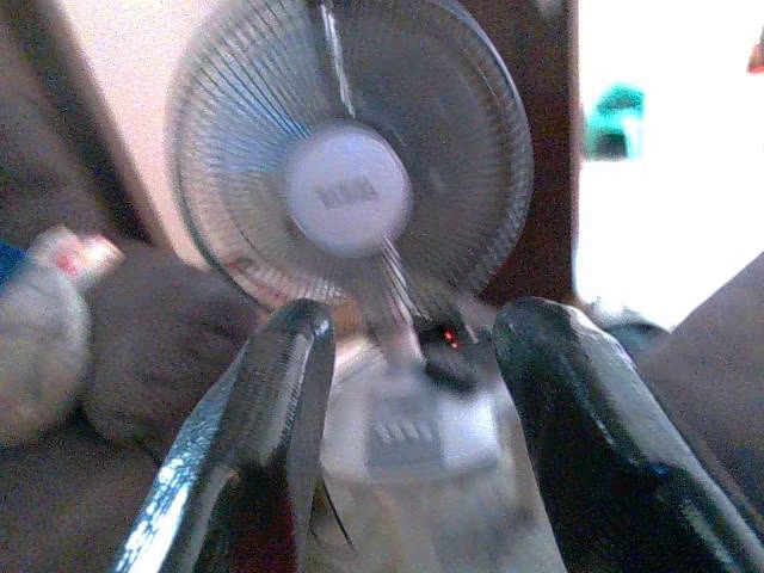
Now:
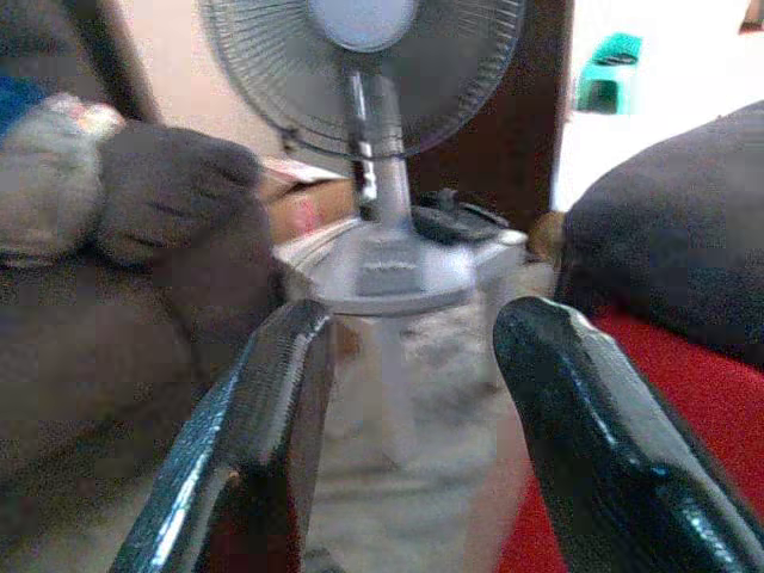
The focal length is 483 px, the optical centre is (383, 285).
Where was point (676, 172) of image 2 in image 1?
[742, 391]
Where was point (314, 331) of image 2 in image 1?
on the gripper
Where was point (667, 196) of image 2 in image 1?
[738, 435]
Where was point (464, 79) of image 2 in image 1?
[473, 248]
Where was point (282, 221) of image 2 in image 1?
hidden
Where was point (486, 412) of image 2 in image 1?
[523, 552]
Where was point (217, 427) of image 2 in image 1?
on the gripper
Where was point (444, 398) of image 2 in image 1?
[475, 533]
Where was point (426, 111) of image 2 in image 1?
[432, 282]
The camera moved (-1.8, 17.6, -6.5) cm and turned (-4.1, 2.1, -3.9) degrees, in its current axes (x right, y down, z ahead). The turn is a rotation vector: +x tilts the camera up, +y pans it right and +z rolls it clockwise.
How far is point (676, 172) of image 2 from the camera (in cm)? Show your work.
In image 1: (742, 391)
Lens distortion: small
With the camera's turn undone = (742, 391) rotated by (4.1, -2.1, 3.9) degrees = (704, 376)
Disparity in y = 376 - 172 = 204 px
Pixels from centre = 376 - 285 = 91 px
Depth = (focal length * move down - pixels from centre * move ahead) / disparity = (483 * 17.6 - 91 * (-6.5)) / 204 = (8500.8 - (-591.5)) / 204 = 9092.3 / 204 = 44.6 cm
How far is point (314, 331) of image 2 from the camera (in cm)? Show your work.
In image 1: it moves with the camera, so can't triangulate
Depth ≈ 8.1 cm
